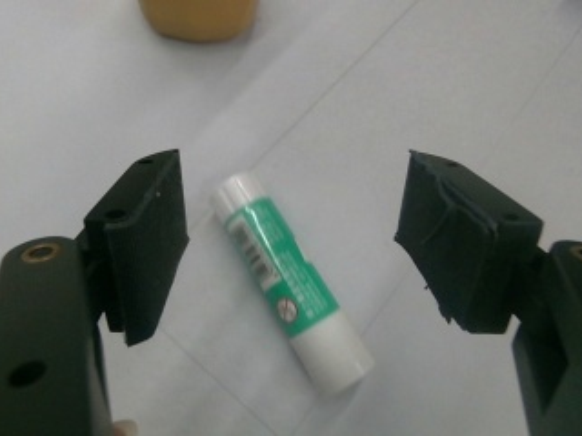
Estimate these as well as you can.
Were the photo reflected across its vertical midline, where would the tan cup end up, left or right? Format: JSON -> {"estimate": "right"}
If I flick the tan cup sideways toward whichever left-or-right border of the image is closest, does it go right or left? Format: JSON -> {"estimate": "left"}
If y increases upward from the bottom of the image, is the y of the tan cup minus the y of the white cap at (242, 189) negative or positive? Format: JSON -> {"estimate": "positive"}
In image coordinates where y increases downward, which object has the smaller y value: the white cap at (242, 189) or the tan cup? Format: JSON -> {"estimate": "the tan cup"}
